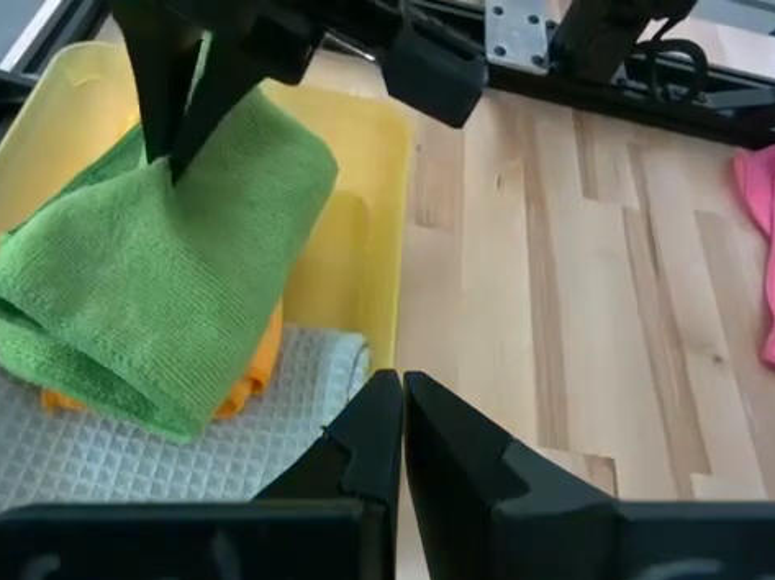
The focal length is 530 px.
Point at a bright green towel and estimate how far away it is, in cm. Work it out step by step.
Pixel: (167, 280)
Edge pixels: (59, 193), (277, 303)
Apparent size = √((277 − 59)² + (303 − 193)²) = 244 px
True size ≈ 9.1 cm
Depth = focal length × true size / apparent size = 530 × 9.1 / 244 = 19.8 cm
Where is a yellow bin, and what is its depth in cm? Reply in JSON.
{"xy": [374, 195], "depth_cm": 33.0}
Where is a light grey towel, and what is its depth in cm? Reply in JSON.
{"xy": [71, 443], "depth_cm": 21.8}
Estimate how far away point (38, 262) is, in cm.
17.6
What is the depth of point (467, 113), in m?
0.17
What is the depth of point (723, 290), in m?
0.35
